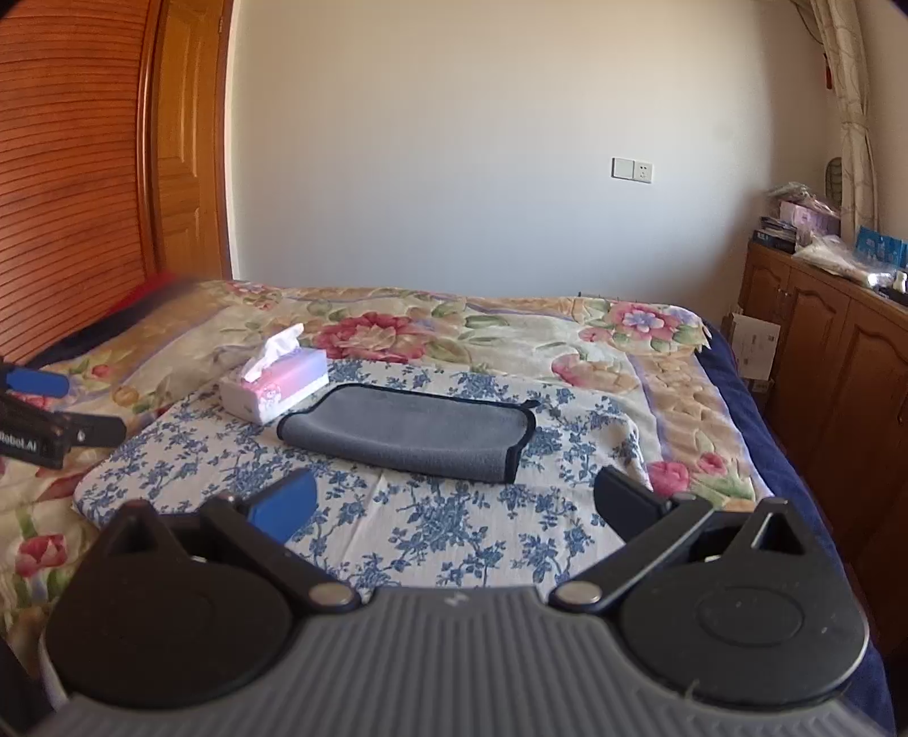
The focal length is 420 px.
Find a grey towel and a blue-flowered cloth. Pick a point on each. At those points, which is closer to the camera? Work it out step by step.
Grey towel: at (389, 428), depth ≈ 50.8 cm
Blue-flowered cloth: at (379, 528), depth ≈ 36.7 cm
Comparison: 36.7 < 50.8
Answer: blue-flowered cloth
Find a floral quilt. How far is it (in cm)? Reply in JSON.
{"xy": [625, 351], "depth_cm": 81.3}
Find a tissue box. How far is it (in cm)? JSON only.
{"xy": [298, 375], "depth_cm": 56.1}
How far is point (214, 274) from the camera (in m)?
1.79
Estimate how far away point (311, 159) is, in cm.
163.8
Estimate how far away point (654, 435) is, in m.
0.55
